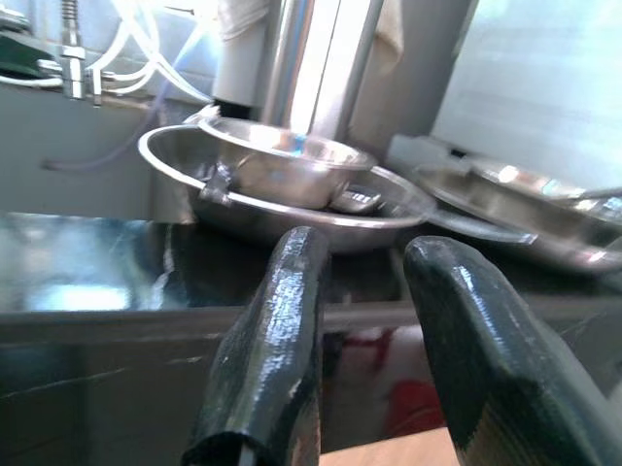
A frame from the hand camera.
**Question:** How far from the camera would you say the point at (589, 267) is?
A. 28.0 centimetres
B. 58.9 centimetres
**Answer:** A.

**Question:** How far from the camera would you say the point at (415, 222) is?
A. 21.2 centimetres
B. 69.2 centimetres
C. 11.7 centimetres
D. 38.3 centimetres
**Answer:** A.

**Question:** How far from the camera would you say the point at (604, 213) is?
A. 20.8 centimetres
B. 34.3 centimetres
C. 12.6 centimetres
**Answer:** B.

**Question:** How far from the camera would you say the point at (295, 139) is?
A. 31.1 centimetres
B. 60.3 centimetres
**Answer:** A.

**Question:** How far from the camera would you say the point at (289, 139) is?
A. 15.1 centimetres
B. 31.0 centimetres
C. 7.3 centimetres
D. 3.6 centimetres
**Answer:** B.

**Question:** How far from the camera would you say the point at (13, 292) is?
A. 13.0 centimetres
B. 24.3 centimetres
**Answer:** A.

